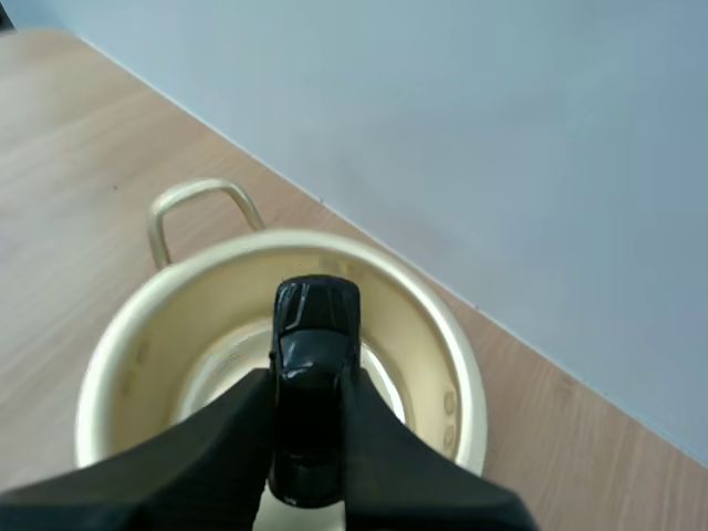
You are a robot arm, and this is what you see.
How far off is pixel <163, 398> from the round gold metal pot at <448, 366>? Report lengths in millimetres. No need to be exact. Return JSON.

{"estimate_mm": 134}

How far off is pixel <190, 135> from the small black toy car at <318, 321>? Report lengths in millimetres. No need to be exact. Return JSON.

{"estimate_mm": 294}

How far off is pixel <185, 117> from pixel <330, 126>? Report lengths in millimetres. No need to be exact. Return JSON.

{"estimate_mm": 161}

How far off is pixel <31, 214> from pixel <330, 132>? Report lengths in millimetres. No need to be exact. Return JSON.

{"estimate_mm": 210}

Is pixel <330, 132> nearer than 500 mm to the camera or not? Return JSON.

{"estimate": true}

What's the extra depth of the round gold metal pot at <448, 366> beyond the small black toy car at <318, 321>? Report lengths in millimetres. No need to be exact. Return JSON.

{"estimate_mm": 70}

